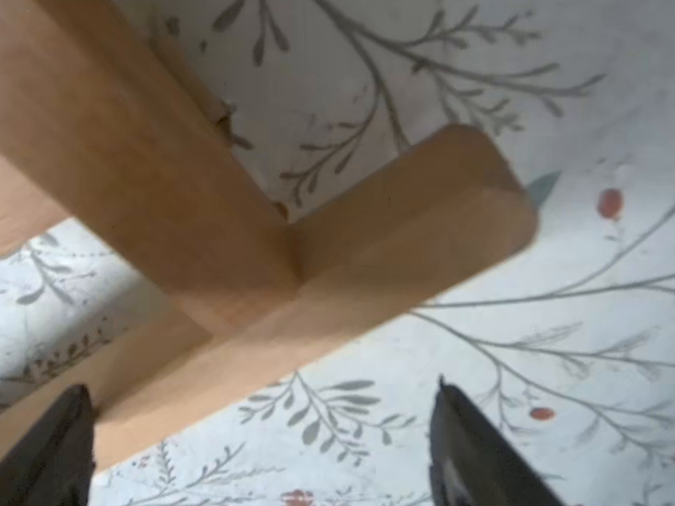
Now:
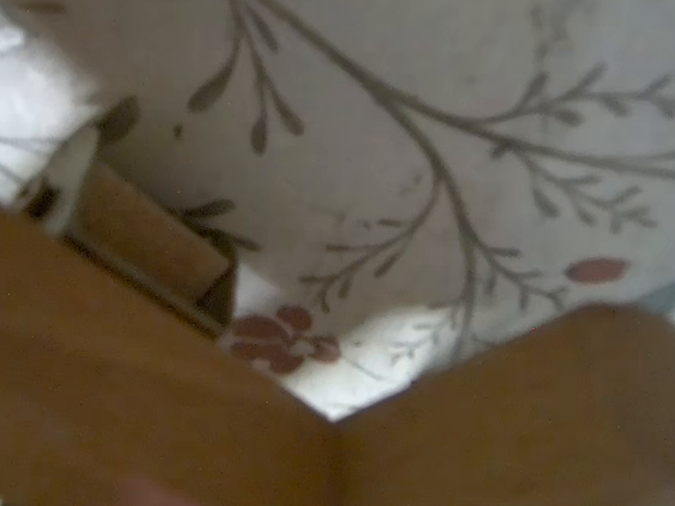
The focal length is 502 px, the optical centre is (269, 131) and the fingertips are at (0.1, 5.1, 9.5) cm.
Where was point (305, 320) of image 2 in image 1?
[284, 211]
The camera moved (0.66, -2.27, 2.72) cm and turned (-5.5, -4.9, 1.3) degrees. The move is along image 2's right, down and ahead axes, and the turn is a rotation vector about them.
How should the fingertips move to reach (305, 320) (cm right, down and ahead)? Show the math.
In image 1: (284, 211)
Lens distortion: small
Corrected for the turn = (284, 211) rotated by (5.5, 4.9, -1.3) degrees = (328, 162)
Disparity in y = 162 - 320 = -158 px
Pixels from centre = 162 - 131 = 31 px
Depth = (focal length * move down - pixels from centre * move ahead) / disparity = (502 * (-2.27) - 31 * 2.72) / (-158) = (-1139.54 - 84.32) / (-158) = -1223.86 / (-158) = 7.7 cm
Right of the camera ~ 0.6 cm
Down from the camera ~ 2.7 cm
From the fingertips = (right, down, depth) - fingertips = (0.6, 2.7, 7.7) - (0.1, 5.1, 9.5) = (0.5, -2.4, -1.8) cm
Is that point where the fingertips would close? no
